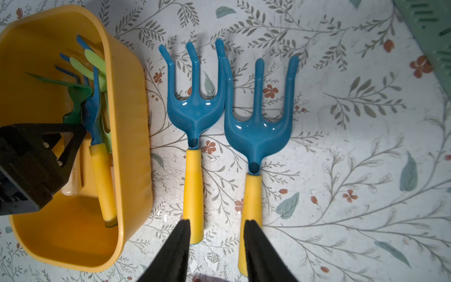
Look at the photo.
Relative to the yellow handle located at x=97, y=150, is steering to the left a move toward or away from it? Toward
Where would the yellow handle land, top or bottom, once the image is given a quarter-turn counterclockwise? Bottom
